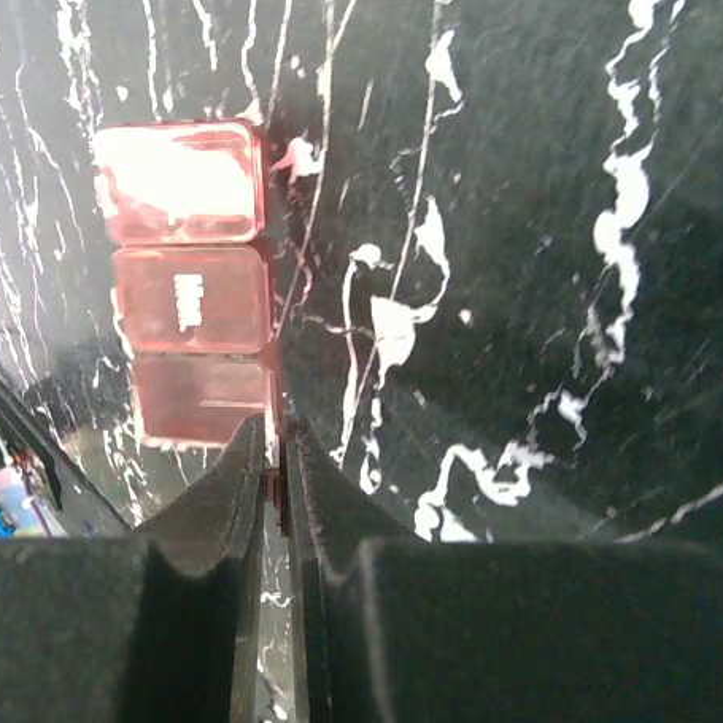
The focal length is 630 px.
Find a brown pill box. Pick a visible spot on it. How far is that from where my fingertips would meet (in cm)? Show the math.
Where the fingertips would meet: at (277, 431), depth ≈ 14.9 cm
Brown pill box: at (175, 183), depth ≈ 14.8 cm
Forward = object depth − fingertip depth = 14.8 − 14.9 = -0.1 cm
Right of the fingertips ≈ -2.4 cm
Down from the fingertips ≈ -5.9 cm
Total distance = √(forward² + right² + down²) = √((-0.1)² + (-2.4)² + (-5.9)²) = 6.4 cm
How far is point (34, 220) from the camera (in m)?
0.314
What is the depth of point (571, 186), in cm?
10.7
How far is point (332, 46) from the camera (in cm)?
13.3
